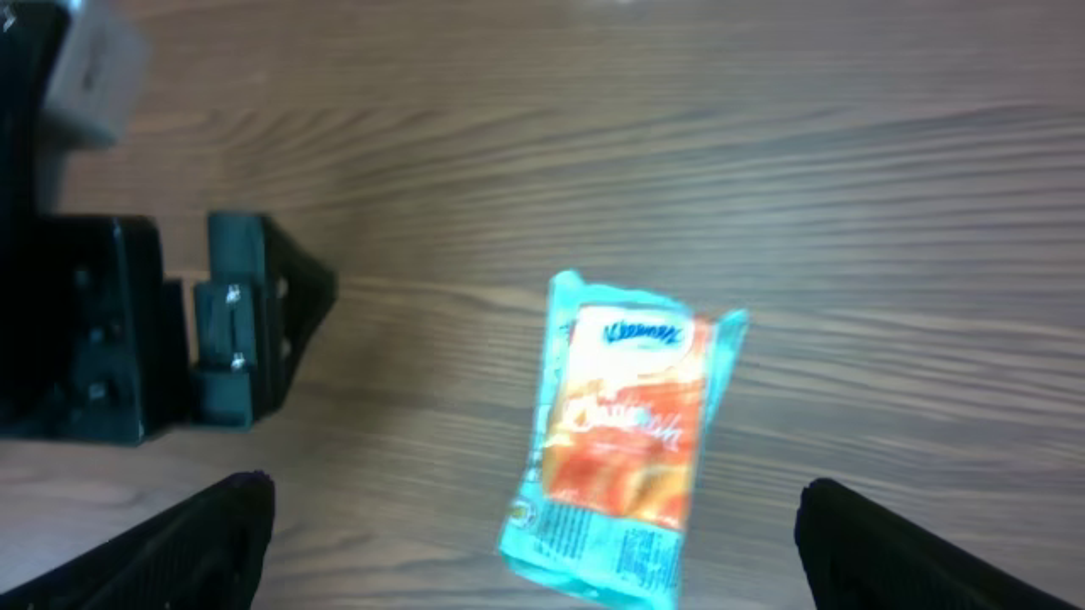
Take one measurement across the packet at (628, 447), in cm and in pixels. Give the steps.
True size: about 6.4 cm
Opposite edges: (534, 425), (695, 463)
Size in the image = sqrt((695 - 534)^2 + (463 - 425)^2) = 165 px
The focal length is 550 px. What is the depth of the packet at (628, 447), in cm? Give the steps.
Depth = focal length * true size / size in the image = 550 * 6.4 / 165 = 21.3 cm
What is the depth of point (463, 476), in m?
0.340
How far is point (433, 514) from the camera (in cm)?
34.2
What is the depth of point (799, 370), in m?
0.305
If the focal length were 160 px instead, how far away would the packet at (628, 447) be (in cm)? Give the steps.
Depth = focal length * true size / size in the image = 160 * 6.4 / 165 = 6.2 cm
